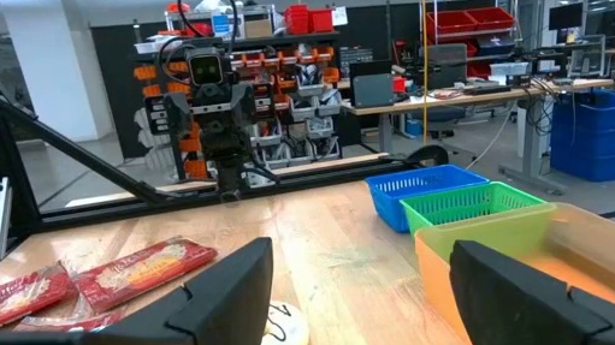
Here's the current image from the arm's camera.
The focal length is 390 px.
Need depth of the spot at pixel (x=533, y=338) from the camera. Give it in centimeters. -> 6.7 centimeters
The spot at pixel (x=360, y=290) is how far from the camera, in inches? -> 16.4 inches
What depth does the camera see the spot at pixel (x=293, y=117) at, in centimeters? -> 235.3 centimeters
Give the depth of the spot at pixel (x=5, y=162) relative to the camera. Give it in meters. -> 0.654 meters
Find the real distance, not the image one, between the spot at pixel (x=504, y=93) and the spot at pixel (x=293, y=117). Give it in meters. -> 1.380 meters
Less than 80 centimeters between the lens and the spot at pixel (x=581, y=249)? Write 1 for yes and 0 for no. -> 1
